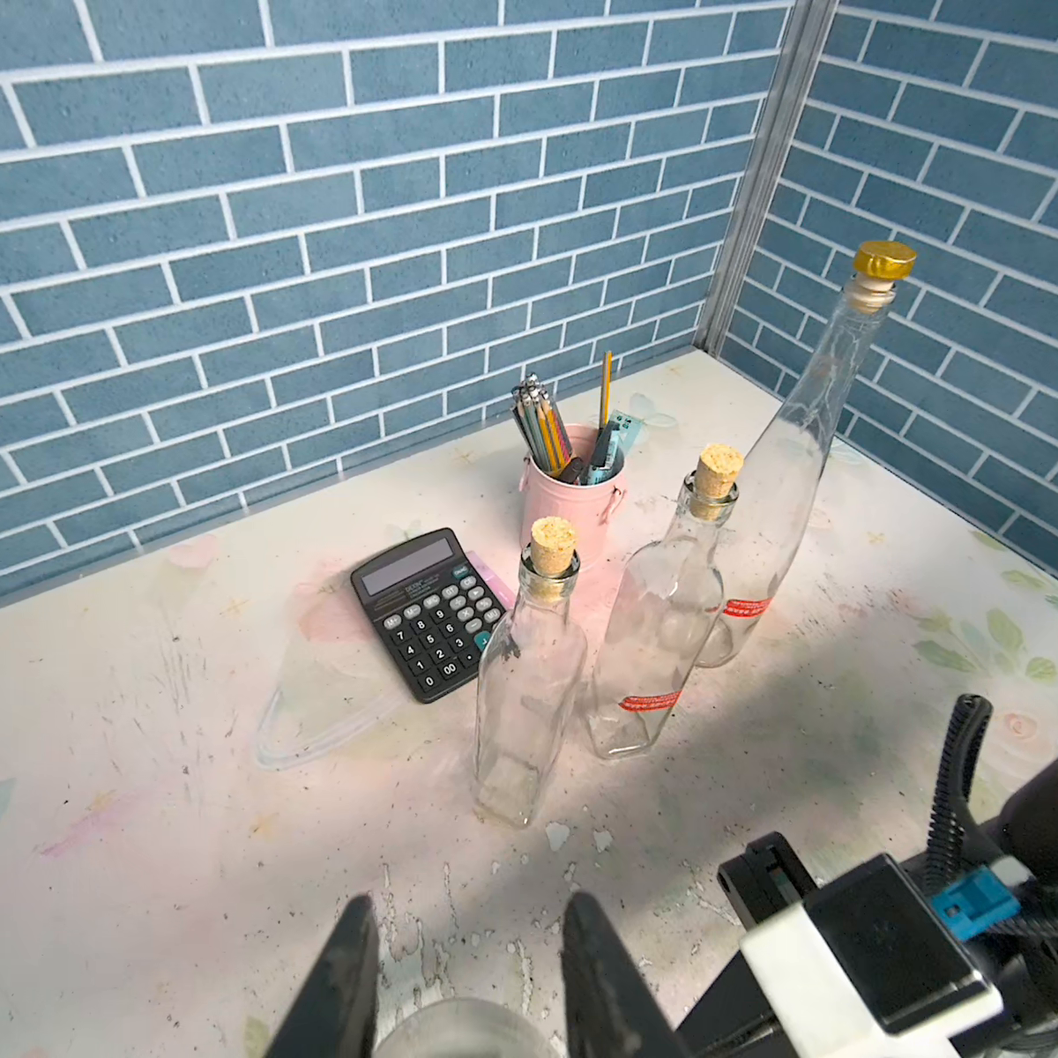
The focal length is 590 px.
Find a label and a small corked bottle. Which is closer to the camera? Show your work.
Label: at (634, 703), depth ≈ 43.6 cm
Small corked bottle: at (533, 651), depth ≈ 32.5 cm
Depths: 32.5 < 43.6
Answer: small corked bottle
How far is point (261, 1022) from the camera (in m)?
0.387
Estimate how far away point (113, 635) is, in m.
0.576
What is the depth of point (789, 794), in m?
0.489
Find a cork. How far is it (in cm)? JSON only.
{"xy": [722, 460], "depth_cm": 31.7}
